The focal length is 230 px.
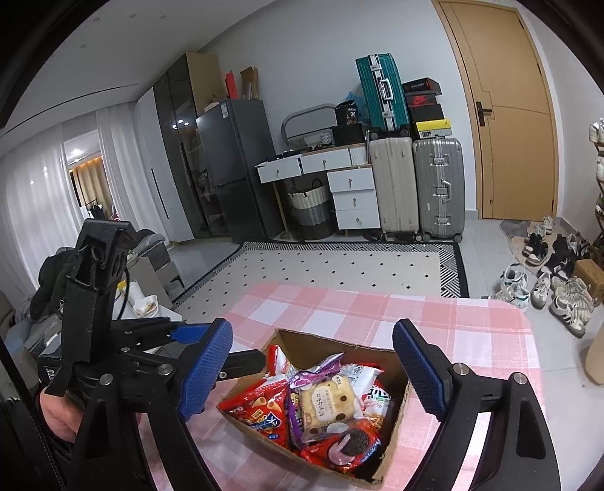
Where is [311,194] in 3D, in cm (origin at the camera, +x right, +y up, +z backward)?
(-1.4, 55.2, -187.4)

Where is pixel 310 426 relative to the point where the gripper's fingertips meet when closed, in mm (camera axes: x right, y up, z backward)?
(-4, -125, -55)

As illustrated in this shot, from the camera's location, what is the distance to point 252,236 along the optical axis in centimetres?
236.6

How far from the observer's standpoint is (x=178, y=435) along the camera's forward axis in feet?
0.14

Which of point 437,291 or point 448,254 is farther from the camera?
point 448,254

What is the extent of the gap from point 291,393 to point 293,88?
2.45 metres

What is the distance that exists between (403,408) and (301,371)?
129 mm

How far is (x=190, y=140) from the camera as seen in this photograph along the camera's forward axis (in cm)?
215.7

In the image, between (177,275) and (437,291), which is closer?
(437,291)

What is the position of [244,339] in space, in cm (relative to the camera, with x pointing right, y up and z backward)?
(-14.9, -16.9, -46.8)

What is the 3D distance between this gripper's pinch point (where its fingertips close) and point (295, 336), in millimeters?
196

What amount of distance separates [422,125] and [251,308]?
161.1 centimetres

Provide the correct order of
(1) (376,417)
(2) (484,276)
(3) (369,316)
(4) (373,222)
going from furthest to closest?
1. (4) (373,222)
2. (2) (484,276)
3. (3) (369,316)
4. (1) (376,417)

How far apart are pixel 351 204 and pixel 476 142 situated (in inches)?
51.35

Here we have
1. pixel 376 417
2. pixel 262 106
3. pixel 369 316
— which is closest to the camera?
pixel 376 417

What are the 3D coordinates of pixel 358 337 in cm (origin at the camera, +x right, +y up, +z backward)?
(8.3, -13.9, -40.2)

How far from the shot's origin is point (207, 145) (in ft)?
6.52

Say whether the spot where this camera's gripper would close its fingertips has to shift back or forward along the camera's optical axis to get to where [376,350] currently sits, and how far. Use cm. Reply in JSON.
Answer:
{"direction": "forward", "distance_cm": 12.8}

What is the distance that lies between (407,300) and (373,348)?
0.23 m

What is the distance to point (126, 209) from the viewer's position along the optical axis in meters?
2.54

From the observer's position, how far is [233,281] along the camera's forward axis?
1.74m

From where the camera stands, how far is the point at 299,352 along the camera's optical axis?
31.5 cm

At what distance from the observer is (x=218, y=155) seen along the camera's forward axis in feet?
6.56

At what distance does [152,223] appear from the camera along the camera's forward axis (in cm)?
294.9

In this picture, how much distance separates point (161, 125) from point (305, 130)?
198.8 cm

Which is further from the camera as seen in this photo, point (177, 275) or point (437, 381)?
point (177, 275)

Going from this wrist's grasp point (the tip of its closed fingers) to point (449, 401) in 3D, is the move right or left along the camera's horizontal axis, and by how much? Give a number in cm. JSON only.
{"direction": "right", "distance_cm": 4.6}
